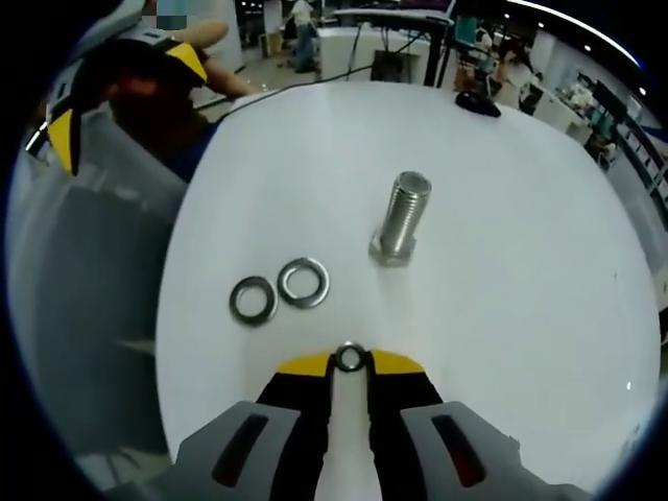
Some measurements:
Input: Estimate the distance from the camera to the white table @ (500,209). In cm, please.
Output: 18.1 centimeters
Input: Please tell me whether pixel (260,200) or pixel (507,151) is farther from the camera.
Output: pixel (507,151)
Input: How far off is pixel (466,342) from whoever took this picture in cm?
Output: 12.4 centimeters
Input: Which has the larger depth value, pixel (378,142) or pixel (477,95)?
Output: pixel (477,95)
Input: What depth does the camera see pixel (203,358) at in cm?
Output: 12.0 centimeters
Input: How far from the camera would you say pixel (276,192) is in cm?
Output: 18.8 centimeters
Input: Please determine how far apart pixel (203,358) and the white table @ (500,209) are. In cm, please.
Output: 29.0 centimeters
